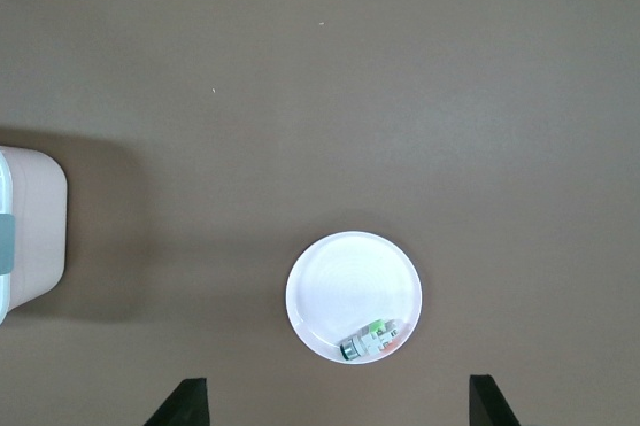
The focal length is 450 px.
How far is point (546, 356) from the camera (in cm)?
62.7
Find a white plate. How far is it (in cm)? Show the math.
Location: (354, 279)
Edge pixels: (286, 297), (421, 297)
Span in the image = 421 - 286 = 135 px
Physical span ~ 18.3 cm
Depth = focal length * physical span / span in the image = 450 * 18.3 / 135 = 61.0 cm
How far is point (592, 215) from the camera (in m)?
0.60
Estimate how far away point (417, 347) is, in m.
0.63
